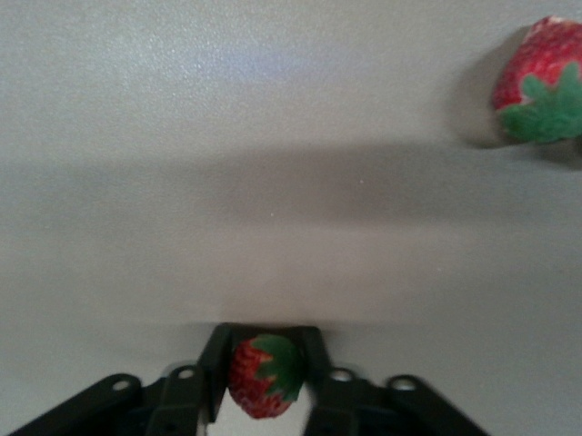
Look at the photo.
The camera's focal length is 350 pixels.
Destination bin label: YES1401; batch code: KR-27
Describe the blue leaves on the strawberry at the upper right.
The leaves on that strawberry are green, not blue.
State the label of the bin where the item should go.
YES1401
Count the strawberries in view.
There are two strawberries.
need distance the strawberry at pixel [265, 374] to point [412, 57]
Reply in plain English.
Roughly 12.5 cm.
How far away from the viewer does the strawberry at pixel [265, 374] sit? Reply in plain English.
The depth is 13.3 cm.
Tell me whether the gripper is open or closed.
The gripper is closed around a strawberry.
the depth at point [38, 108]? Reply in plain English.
The camera is 13.3 cm from point [38, 108].
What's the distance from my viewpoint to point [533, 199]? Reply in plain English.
I'd say 12.8 cm.
